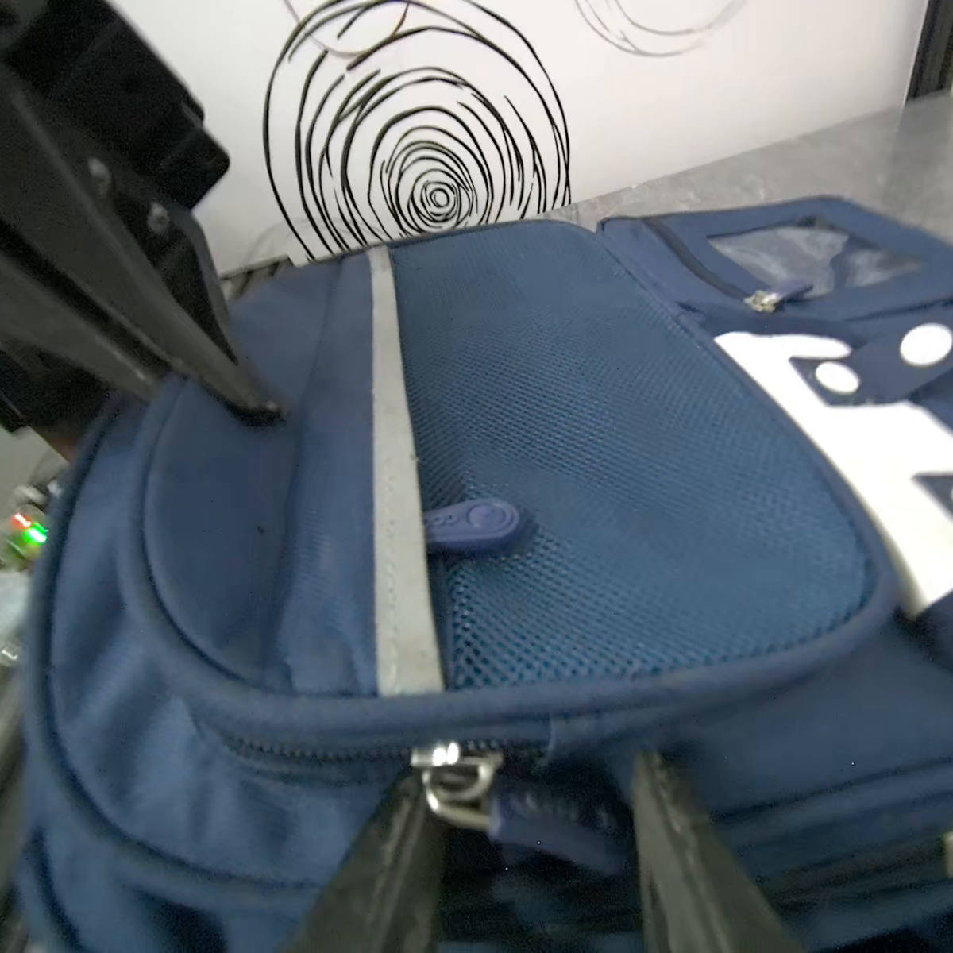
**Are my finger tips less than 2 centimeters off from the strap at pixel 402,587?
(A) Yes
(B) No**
(B)

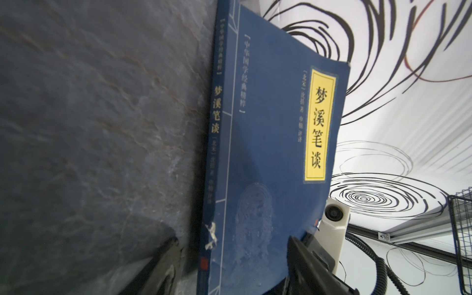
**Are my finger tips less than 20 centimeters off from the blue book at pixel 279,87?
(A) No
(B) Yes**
(B)

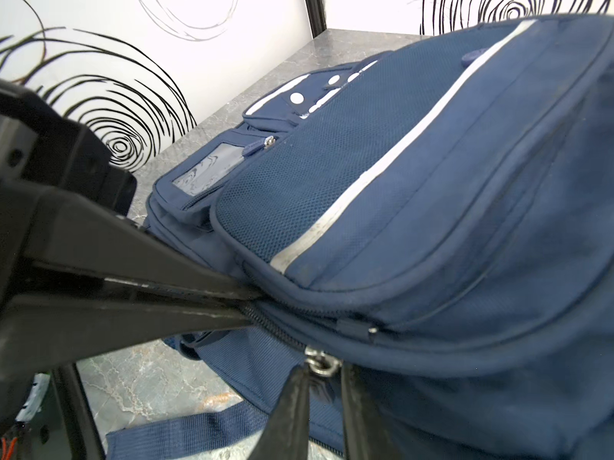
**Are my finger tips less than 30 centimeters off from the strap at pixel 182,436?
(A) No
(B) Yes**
(B)

